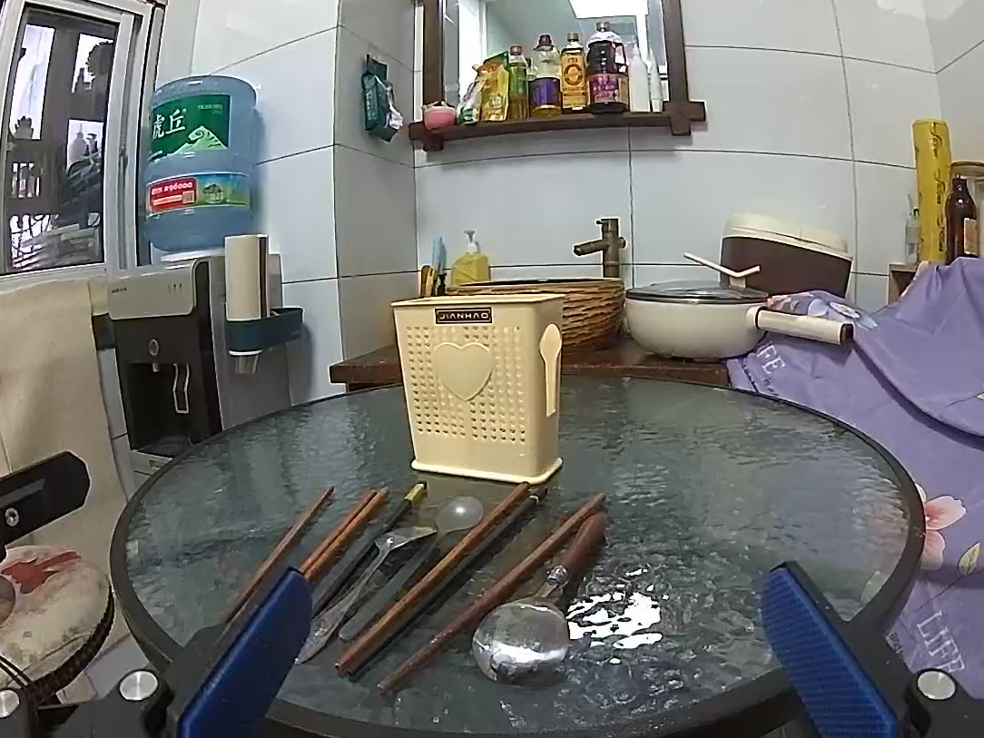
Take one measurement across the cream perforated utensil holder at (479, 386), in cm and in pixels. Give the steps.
Real size ≈ 15.7 cm
Edge pixels: (477, 298), (477, 477)
Size in the image = 477 - 298 = 179 px
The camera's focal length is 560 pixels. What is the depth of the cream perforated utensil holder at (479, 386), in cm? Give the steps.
Distance = focal length * real size / size in the image = 560 * 15.7 / 179 = 49.1 cm
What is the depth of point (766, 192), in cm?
125.5
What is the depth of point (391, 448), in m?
0.582
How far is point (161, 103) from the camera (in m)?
0.866
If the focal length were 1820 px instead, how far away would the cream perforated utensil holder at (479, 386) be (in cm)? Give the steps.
Distance = focal length * real size / size in the image = 1820 * 15.7 / 179 = 159.6 cm
